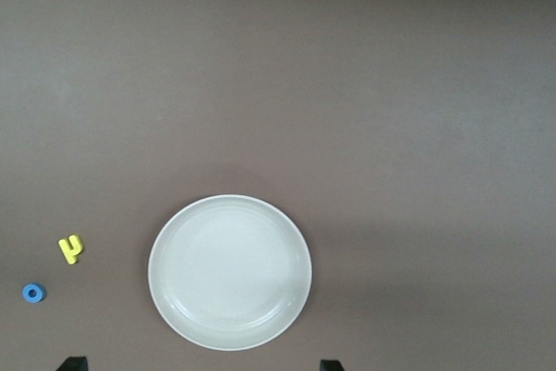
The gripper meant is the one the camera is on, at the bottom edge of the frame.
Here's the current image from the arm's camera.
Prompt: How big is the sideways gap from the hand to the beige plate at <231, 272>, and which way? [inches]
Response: right: 0.4 in

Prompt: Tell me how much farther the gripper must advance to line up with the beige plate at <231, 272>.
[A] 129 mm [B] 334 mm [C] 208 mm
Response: B

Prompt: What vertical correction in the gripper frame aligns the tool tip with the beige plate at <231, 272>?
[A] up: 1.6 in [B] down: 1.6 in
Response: B

